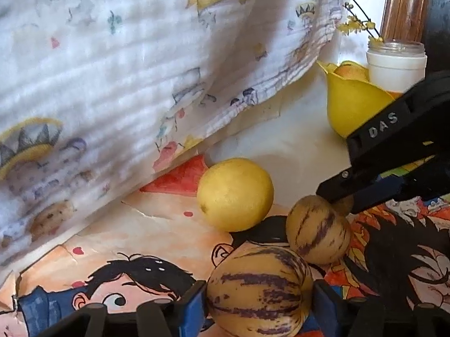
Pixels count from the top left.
If your eyes travel up the frame, which of the yellow lemon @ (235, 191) or the striped melon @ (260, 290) is the final one they meet?
Options: the yellow lemon | the striped melon

the yellow lemon

If an ultrasonic sensor beside the lens pinged both, which echo would return last: the striped melon or the yellow lemon?
Options: the yellow lemon | the striped melon

the yellow lemon

If they were matching objects, which would take up fewer pixels in this wrist-camera shot, the striped melon or the yellow lemon?
Options: the yellow lemon | the striped melon

the yellow lemon

If you crop this photo from the bottom edge upward, is the striped melon the last of the two to be cut away, compared with the yellow lemon?
Options: no | yes

no

